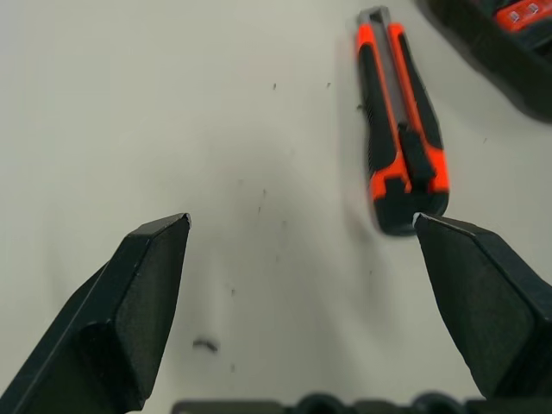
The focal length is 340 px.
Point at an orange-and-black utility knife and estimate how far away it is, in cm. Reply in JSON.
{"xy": [407, 164], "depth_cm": 16.6}
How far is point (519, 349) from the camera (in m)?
0.061
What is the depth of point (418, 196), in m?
0.160
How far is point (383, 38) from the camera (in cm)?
20.1
